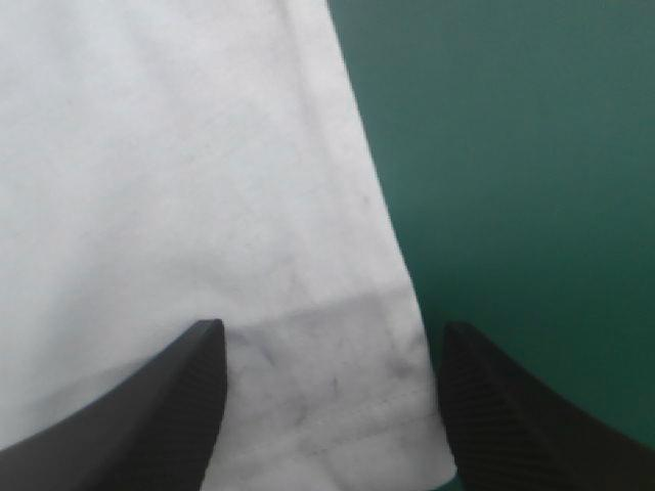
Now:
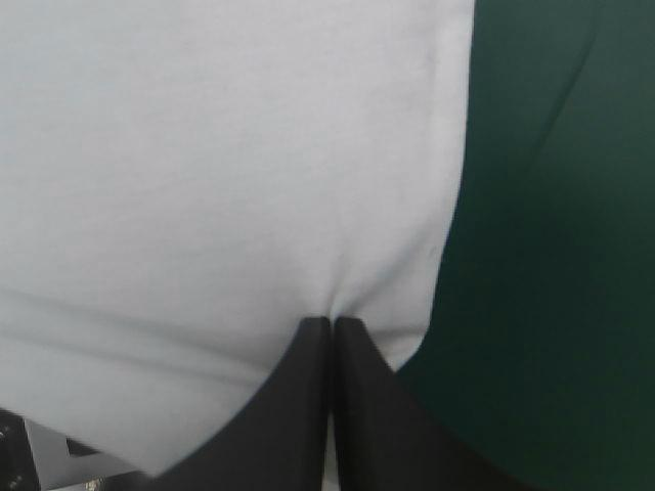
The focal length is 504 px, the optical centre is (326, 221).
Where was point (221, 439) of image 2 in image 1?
on the gripper
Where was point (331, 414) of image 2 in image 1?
on the gripper
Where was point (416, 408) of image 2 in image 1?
on the gripper
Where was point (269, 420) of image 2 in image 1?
on the gripper
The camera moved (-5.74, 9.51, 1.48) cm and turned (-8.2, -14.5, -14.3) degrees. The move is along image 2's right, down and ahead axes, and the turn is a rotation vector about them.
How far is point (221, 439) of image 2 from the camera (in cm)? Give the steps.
Same point in image 1: it moves with the camera, so can't triangulate
Estimated depth ≈ 7.1 cm
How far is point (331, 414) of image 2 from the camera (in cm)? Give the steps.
Same point in image 1: it moves with the camera, so can't triangulate
Estimated depth ≈ 11.2 cm
